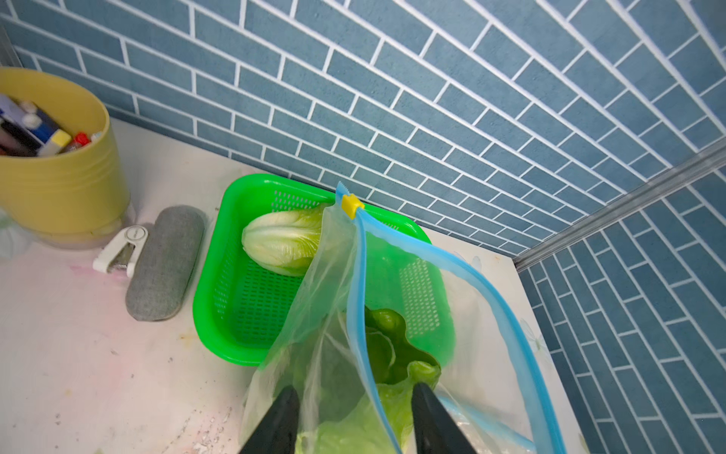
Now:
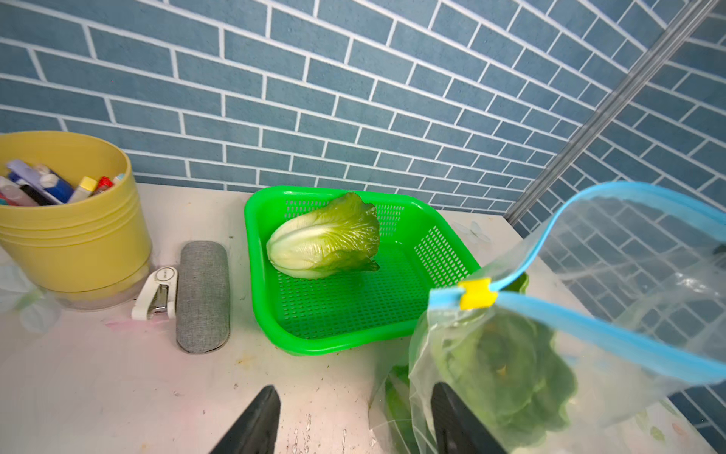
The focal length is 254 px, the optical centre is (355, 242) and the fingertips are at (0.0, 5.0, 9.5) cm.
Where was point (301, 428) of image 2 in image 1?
[218, 418]
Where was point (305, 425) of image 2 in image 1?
[223, 416]
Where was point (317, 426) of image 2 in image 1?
[233, 421]
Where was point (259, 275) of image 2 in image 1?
[212, 267]
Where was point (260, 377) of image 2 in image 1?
[196, 357]
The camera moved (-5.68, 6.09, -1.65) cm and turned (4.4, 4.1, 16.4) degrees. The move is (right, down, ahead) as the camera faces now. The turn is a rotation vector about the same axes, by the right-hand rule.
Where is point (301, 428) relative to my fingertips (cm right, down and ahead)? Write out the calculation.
Match in image 1: (218, 418)
Lens distortion: small
Without the rotation = (218, 418) rotated by (-4.4, -4.1, -16.4) degrees = (249, 494)
Shift in y = 494 − 428 = 66 px
Pixels from centre = 494 − 242 = 252 px
Depth = (focal length × move down − pixels from centre × move ahead) ÷ shift = (254 × 6.09 − 252 × (-1.65)) ÷ 66 = (1546.86 − (-415.8)) ÷ 66 = 1962.66 ÷ 66 = 29.7 cm
Right of the camera ≈ -6.2 cm
Down from the camera ≈ 20.1 cm
From the fingertips = (right, down, depth) − fingertips = (-6.2, 20.1, 29.7) − (0.0, 5.0, 9.5) = (-6.2, 15.1, 20.2) cm
Between the fingers? no
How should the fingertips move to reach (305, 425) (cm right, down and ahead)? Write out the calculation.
Match in image 1: (223, 416)
Lens distortion: small
Without the rotation = (223, 416) rotated by (-4.4, -4.1, -16.4) degrees = (254, 490)
Shift in y = 490 − 425 = 65 px
Pixels from centre = 490 − 242 = 248 px
Depth = (focal length × move down − pixels from centre × move ahead) ÷ shift = (254 × 6.09 − 248 × (-1.65)) ÷ 65 = (1546.86 − (-409.2)) ÷ 65 = 1956.06 ÷ 65 = 30.1 cm
Right of the camera ≈ -5.9 cm
Down from the camera ≈ 20.1 cm
From the fingertips = (right, down, depth) − fingertips = (-5.9, 20.1, 30.1) − (0.0, 5.0, 9.5) = (-5.9, 15.1, 20.6) cm
Between the fingers? no
